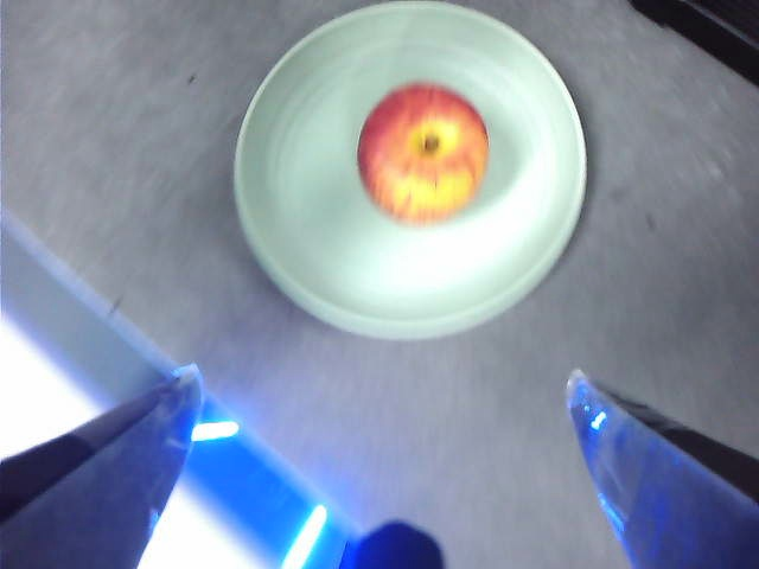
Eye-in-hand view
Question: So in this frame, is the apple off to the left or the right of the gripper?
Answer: Right

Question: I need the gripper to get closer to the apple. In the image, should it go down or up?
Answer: Up

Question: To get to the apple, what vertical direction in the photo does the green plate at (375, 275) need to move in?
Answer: Up

